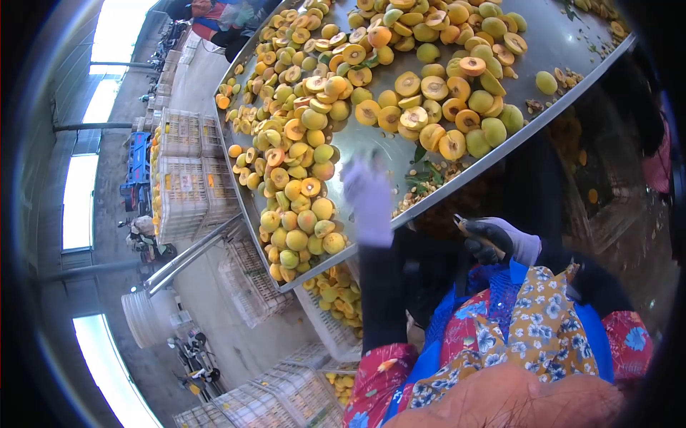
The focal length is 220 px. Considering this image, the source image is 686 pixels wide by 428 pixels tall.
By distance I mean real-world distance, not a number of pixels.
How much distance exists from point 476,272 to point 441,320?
19.2 cm

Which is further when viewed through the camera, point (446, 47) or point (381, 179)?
point (446, 47)

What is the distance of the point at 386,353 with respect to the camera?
0.286 meters

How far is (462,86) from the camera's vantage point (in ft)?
1.157

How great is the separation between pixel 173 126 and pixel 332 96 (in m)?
1.086

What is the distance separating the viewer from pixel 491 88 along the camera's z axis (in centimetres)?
32.9

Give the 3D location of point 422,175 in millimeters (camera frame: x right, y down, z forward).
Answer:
(157, -83, 472)

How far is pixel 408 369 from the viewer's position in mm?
270

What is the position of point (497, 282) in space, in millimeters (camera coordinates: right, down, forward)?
(204, 99, 248)

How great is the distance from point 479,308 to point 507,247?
0.394ft

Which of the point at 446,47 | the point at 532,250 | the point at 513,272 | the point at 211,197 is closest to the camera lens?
the point at 513,272

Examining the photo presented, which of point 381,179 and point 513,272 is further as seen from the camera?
point 381,179

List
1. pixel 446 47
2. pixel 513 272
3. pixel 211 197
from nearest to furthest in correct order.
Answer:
pixel 513 272 → pixel 446 47 → pixel 211 197

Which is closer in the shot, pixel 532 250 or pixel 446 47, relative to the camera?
pixel 532 250

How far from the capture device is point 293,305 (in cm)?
133.6

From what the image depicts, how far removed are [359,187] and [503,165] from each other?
1.340 feet

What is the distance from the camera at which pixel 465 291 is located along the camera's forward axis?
15.83 inches

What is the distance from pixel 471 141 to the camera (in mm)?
379

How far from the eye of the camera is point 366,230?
1.128 ft

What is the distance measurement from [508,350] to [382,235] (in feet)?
0.815

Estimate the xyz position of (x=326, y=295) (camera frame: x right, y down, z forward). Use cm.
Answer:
(-11.1, 36.1, 89.4)

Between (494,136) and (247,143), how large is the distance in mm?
899

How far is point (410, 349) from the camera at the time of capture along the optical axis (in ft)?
0.981
